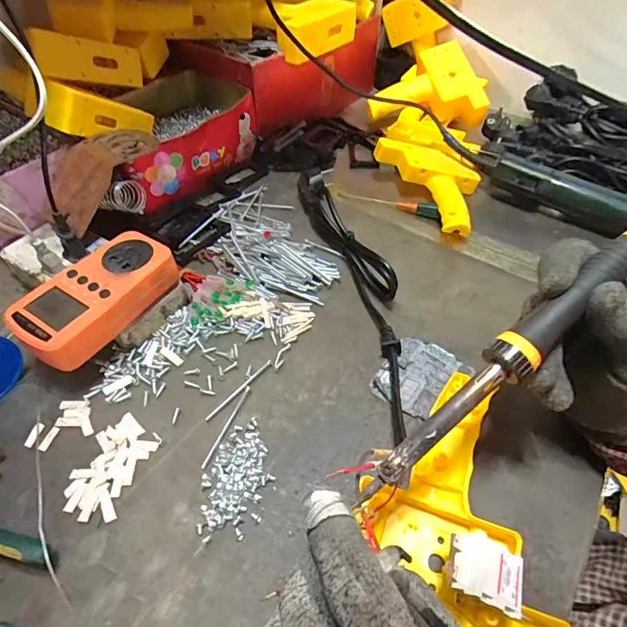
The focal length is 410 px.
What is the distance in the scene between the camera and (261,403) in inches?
12.88

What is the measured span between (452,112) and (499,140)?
11.3 cm

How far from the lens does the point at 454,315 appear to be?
391 millimetres

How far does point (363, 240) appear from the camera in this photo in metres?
0.467

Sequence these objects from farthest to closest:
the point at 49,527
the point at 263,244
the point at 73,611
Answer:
the point at 263,244 > the point at 49,527 > the point at 73,611

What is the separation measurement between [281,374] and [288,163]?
34.3 cm

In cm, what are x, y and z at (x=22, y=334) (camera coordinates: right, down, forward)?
(-21.3, 1.5, 29.4)

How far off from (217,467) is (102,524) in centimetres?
8.2

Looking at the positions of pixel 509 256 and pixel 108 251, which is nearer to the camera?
pixel 108 251

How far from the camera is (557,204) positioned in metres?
0.471

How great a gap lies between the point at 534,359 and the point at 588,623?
27.2cm

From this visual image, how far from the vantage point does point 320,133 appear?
596 millimetres

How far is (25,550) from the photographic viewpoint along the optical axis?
237 mm

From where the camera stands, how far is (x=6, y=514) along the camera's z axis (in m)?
0.271

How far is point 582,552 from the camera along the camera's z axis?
0.839 feet

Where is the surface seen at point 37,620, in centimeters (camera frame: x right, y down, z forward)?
(-16.3, 18.0, 23.4)

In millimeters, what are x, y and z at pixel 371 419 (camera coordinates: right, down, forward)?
(46, 84, 321)

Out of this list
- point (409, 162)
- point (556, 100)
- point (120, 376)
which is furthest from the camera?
point (556, 100)

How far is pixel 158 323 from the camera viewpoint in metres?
0.368

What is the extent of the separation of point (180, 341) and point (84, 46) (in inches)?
14.09

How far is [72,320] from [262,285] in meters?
0.170

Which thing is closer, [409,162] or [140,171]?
[140,171]

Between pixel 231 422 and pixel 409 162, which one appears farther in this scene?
pixel 409 162
